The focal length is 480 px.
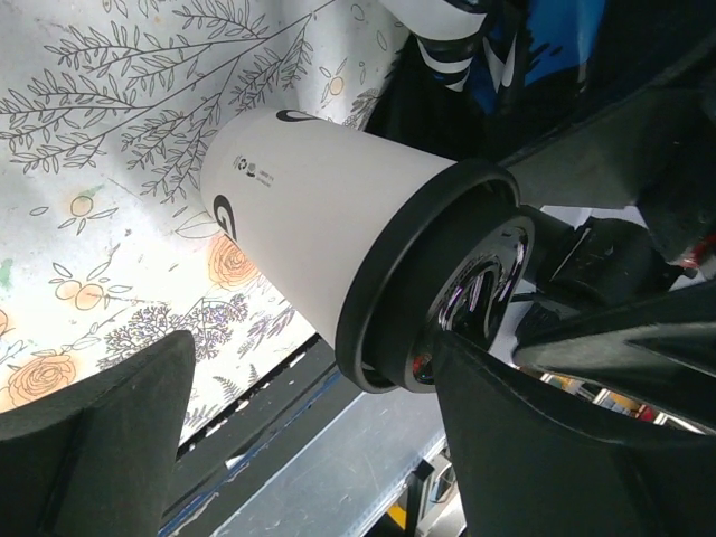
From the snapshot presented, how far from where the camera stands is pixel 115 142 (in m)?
0.171

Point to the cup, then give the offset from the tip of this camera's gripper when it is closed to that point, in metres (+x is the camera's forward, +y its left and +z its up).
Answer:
(316, 218), offset (0.005, 0.000, 0.036)

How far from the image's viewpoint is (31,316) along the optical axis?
0.584 feet

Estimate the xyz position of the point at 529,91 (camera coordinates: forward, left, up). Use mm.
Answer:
(226, -78, 81)

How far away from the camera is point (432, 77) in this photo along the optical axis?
25.2 cm

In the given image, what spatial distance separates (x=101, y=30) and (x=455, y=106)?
0.181 meters

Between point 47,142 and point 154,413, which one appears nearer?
point 154,413

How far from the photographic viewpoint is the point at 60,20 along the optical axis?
0.459ft

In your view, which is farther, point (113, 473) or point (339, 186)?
point (339, 186)

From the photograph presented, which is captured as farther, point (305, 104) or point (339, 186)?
point (305, 104)

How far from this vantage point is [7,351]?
177 millimetres

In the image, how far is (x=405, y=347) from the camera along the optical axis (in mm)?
142

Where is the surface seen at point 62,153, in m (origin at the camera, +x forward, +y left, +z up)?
(0.158, 0.102, 0.040)

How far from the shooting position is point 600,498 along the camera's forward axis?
0.209 feet

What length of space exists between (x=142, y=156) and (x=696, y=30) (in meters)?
0.210

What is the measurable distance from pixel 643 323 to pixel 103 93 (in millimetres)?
187

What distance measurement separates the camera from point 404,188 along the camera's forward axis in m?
0.143

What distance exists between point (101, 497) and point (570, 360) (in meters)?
0.140
